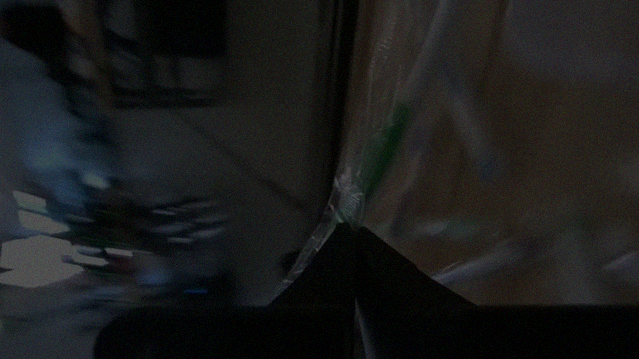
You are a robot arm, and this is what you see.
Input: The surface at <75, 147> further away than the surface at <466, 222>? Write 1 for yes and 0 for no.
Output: 1
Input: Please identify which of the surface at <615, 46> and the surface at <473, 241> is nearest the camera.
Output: The surface at <615, 46>.
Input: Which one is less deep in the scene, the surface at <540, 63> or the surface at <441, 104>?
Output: The surface at <540, 63>.
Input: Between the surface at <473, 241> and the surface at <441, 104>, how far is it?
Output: 122 mm.
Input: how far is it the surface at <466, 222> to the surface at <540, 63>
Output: 132 mm.
